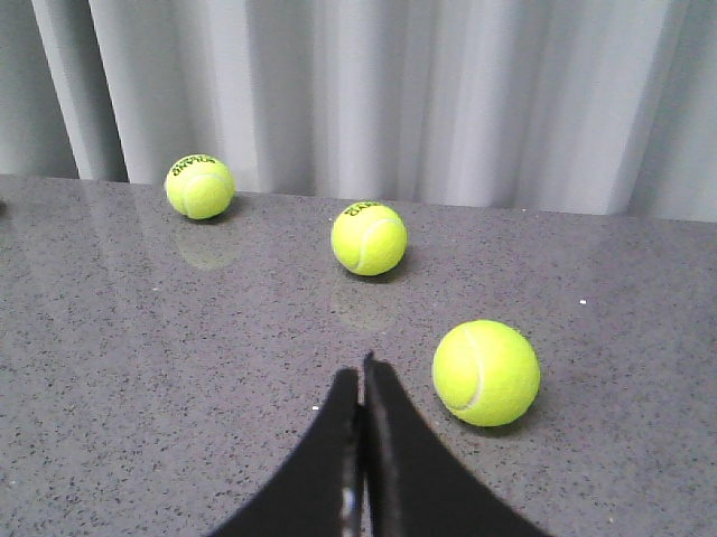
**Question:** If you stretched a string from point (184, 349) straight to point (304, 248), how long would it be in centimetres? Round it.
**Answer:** 17 cm

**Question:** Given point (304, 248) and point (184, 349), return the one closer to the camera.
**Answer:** point (184, 349)

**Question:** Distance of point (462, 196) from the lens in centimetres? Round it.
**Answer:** 64 cm

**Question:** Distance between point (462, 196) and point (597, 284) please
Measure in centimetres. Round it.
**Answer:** 19 cm

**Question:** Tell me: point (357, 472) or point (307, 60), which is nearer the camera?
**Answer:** point (357, 472)

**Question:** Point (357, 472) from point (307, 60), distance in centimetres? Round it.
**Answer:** 57 cm

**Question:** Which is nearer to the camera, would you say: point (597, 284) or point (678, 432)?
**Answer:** point (678, 432)

